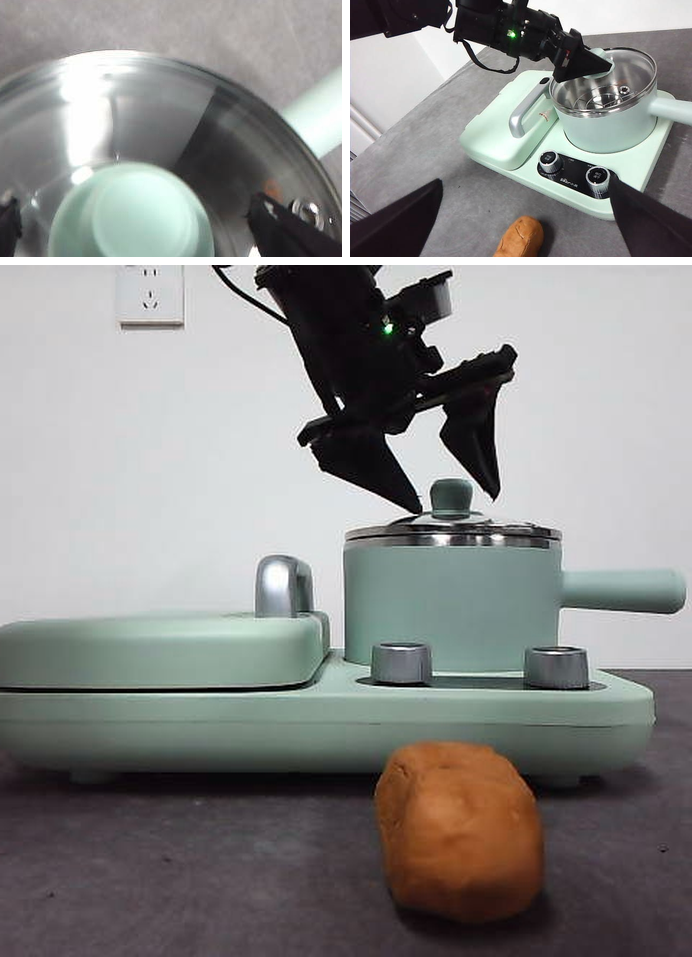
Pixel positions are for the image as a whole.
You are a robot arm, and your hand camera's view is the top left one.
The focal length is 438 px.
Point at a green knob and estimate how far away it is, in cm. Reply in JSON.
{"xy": [131, 242], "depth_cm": 11.0}
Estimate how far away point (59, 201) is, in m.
0.173
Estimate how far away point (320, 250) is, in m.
0.088
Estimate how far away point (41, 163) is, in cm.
17.3
